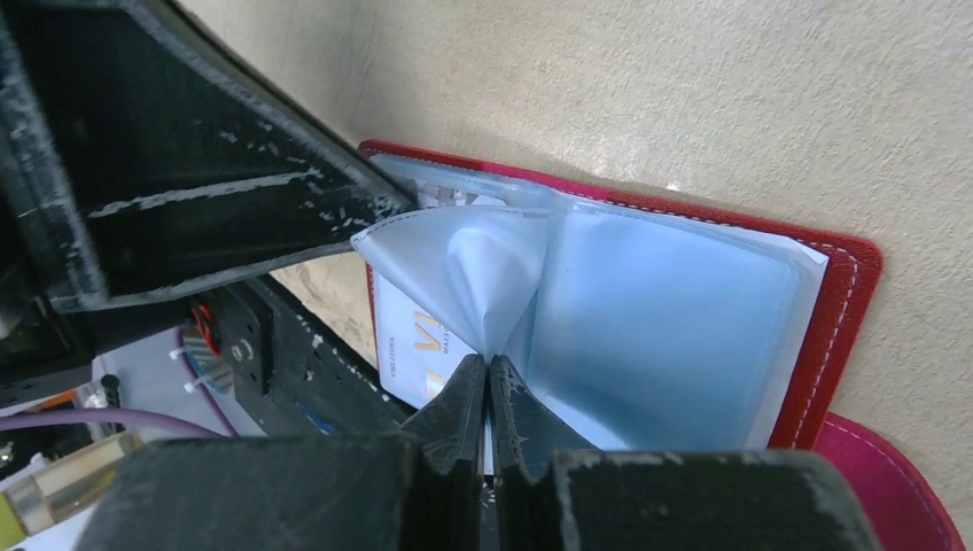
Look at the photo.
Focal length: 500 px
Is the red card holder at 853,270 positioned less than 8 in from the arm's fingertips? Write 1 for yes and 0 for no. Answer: 1
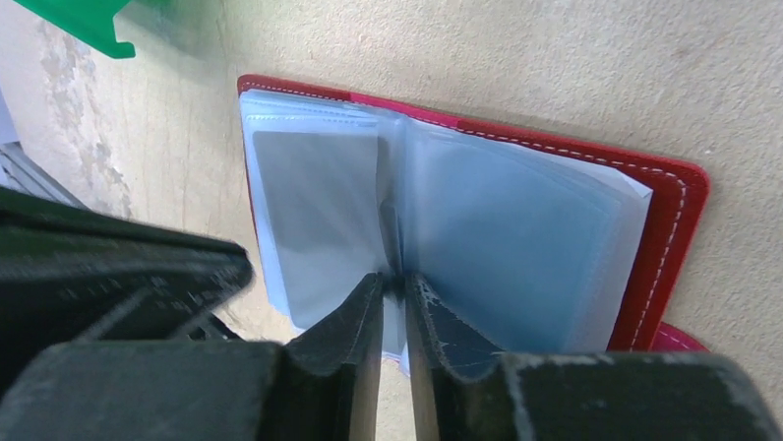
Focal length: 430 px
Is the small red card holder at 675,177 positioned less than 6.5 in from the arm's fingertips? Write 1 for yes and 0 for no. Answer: 1
